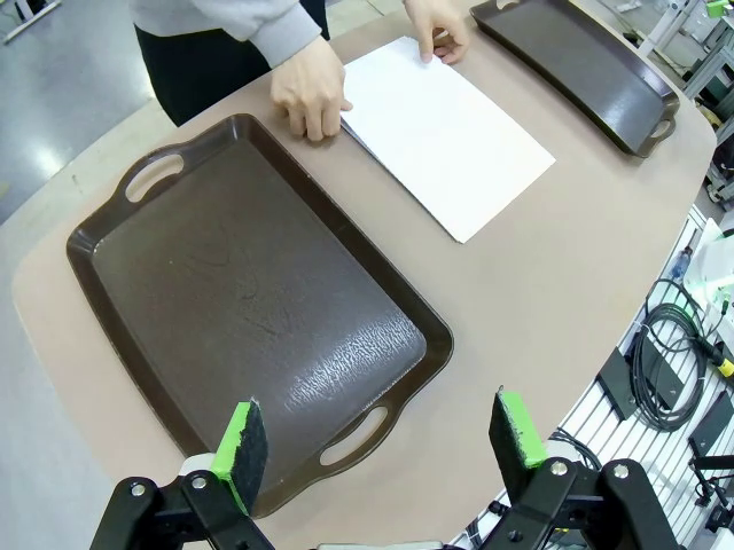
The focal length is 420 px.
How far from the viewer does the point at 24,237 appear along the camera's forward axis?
124.9cm

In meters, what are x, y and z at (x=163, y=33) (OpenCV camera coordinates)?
(-0.304, -0.372, 0.496)

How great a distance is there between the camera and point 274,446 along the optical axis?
1.271ft

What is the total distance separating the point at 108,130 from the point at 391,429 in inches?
66.12

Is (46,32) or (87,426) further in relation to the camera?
(46,32)

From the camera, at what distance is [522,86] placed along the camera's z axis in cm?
57.6

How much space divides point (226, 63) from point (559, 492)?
0.69 metres

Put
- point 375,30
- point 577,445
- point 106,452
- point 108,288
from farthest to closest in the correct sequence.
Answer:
point 375,30
point 577,445
point 108,288
point 106,452

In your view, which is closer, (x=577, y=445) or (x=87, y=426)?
(x=87, y=426)

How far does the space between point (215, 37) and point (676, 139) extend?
2.720 ft

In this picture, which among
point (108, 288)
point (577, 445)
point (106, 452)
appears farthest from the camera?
point (577, 445)

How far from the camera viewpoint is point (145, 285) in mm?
424

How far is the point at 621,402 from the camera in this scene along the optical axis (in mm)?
569

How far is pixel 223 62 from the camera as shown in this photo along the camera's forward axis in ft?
1.89

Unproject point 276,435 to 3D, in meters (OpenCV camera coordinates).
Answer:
(-0.088, 0.157, 0.391)

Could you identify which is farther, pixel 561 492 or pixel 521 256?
pixel 521 256

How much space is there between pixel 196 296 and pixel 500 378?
346 millimetres

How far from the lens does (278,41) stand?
16.36 inches

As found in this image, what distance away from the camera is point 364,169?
1.632 feet

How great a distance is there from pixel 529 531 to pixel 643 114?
791 mm

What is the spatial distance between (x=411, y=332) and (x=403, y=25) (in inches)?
19.76

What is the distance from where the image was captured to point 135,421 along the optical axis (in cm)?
38.5

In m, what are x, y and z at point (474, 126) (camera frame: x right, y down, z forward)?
(0.152, -0.214, 0.537)
